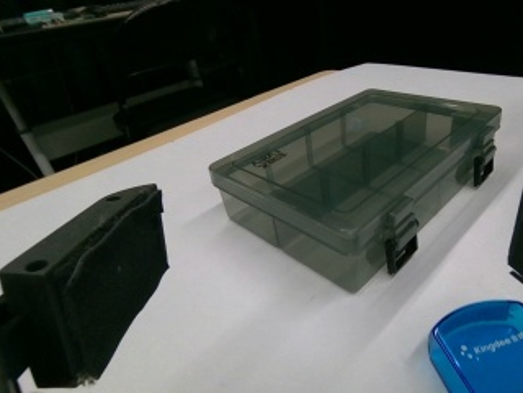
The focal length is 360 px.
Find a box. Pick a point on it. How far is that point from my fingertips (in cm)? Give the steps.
Where the fingertips would meet: pixel (343, 202), depth: about 11.2 cm
Box: pixel (358, 176), depth: about 27.6 cm
Ahead = object depth - fingertip depth = 27.6 - 11.2 = 16.4 cm
Right of the fingertips: about 2.6 cm
Down from the fingertips: about -1.8 cm
Total distance = sqrt(ahead^2 + right^2 + down^2) = sqrt(16.4^2 + 2.6^2 + (-1.8)^2) = 16.7 cm
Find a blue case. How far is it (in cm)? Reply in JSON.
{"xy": [514, 351], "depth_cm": 14.3}
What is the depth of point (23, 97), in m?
1.328
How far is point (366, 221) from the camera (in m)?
0.184
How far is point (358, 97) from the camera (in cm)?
35.2
